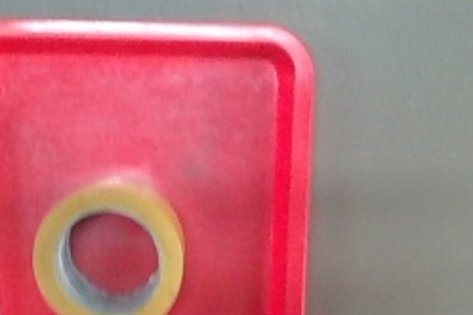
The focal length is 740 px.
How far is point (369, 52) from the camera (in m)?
0.560
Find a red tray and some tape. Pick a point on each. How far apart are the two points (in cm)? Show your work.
Red tray: at (235, 126), depth ≈ 56.8 cm
Tape: at (56, 270), depth ≈ 54.3 cm
Gap in the image plane ≈ 17.1 cm
Depth gap = 56.8 − 54.3 = 2.5 cm
Total distance = √(gap in the image plane² + depth gap²) = √(17.1² + 2.5²) = 17.3 cm
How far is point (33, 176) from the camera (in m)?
0.576
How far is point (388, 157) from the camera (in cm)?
57.5
